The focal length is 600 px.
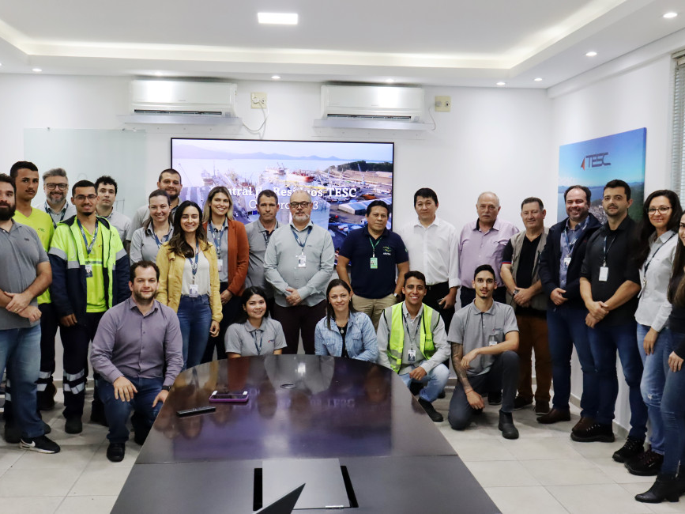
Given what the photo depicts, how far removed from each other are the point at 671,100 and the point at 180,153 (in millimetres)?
4284

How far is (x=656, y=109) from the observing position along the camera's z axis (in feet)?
14.8

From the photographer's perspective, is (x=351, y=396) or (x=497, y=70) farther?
(x=497, y=70)

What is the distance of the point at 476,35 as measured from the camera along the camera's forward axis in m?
5.05

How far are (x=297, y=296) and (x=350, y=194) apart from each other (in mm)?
1540

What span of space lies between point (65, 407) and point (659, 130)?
5.01 meters

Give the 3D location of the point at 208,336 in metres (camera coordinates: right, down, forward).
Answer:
(-1.04, 0.62, 4.68)

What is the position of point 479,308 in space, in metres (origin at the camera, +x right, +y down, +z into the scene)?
(1.09, 0.41, 4.80)

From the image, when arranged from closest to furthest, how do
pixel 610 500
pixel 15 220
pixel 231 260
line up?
pixel 610 500 < pixel 15 220 < pixel 231 260

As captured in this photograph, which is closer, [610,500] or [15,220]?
[610,500]

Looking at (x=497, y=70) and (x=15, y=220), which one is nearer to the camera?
(x=15, y=220)

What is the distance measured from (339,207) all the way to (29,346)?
312 centimetres

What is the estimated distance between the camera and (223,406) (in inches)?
109

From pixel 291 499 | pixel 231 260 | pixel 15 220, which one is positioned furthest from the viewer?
pixel 231 260

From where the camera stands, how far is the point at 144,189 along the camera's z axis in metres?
5.94

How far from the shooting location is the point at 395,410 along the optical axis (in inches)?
108

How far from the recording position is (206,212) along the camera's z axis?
4998 mm

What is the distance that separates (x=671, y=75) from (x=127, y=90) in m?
4.71

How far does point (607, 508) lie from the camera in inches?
135

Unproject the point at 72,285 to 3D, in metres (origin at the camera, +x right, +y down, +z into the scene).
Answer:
(-1.96, 0.20, 4.36)

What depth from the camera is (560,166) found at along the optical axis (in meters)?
6.03

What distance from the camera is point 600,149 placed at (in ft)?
17.2

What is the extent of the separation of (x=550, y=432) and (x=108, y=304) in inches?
138
